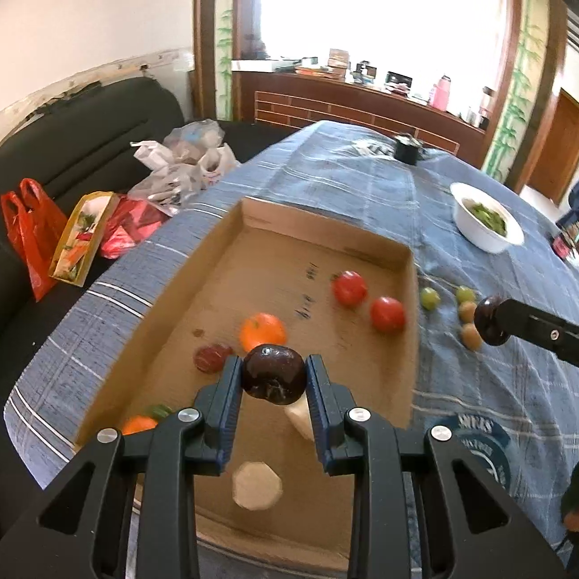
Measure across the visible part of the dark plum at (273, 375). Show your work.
Real span ≈ 2.5 cm
Edges: (268, 402), (280, 345)
Span in pixels = √((280 − 268)² + (402 − 345)²) = 58 px
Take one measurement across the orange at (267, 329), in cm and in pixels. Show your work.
Real span ≈ 3.6 cm
Edges: (238, 335), (284, 326)
Span in pixels = √((284 − 238)² + (335 − 326)²) = 47 px
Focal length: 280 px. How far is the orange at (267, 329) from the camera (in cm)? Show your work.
Depth = focal length × real span / span in pixels = 280 × 3.6 / 47 = 21.4 cm
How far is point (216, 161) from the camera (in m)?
0.907
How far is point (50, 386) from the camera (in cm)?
18.1
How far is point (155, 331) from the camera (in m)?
0.214
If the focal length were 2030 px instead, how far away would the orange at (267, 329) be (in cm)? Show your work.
Depth = focal length × real span / span in pixels = 2030 × 3.6 / 47 = 155.5 cm
